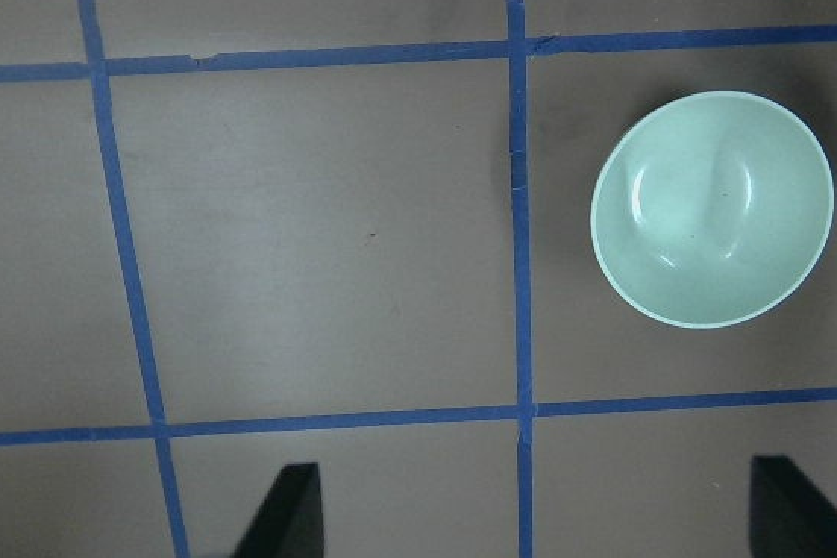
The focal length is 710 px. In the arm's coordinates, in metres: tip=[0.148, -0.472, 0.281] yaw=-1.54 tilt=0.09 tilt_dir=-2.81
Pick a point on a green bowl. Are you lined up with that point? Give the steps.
Green bowl: pixel (710, 206)
Going straight down, the gripper lands at: (486, 223)
Gap right in the picture ≈ 0.140 m
Gap up in the picture ≈ 0.006 m
Picture right, in the arm's axes = (cos(yaw), sin(yaw)) = (cos(-1.54), sin(-1.54)) = (0.031, -1.000)
Picture up, in the arm's axes = (-sin(yaw), cos(yaw)) = (1.000, 0.031)
Move = gap right × picture right + gap up × picture up = 0.140 × (0.031, -1.000) + 0.006 × (1.000, 0.031) = (0.010, -0.140) m
Goal = tip + move = (0.148, -0.472) + (0.010, -0.140) = (0.158, -0.612) m
Distance to move = √(0.010² + (-0.140)²) = 0.140 m
Lined up (within 0.02 m)? 0.140 ≥ 0.02, so no
